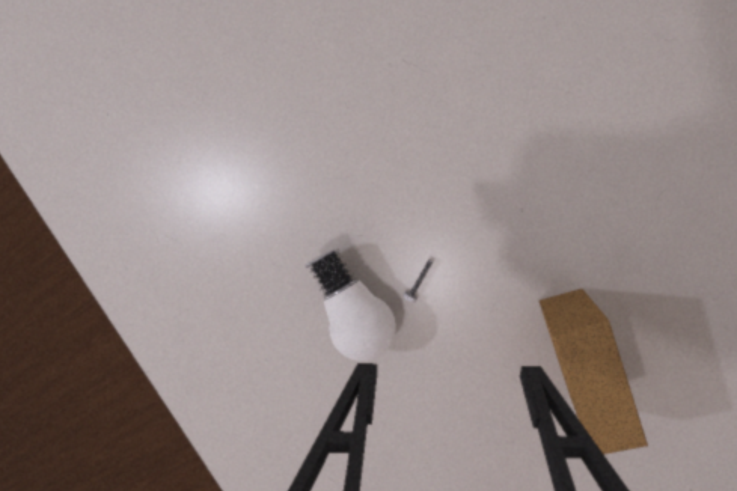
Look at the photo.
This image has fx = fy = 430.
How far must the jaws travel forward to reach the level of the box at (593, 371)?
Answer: Approximately 6.6 cm.
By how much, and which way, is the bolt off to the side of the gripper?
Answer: 0.8 cm to the left.
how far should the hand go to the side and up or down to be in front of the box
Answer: 7.9 cm to the right, 6.7 cm down.
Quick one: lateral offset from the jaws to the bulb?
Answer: 4.7 cm to the left.
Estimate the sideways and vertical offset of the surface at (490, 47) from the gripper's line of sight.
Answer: 3.3 cm to the right, 6.5 cm up.
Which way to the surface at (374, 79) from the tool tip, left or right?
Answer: Left.
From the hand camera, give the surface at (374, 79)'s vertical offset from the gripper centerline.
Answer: 4.7 cm up.
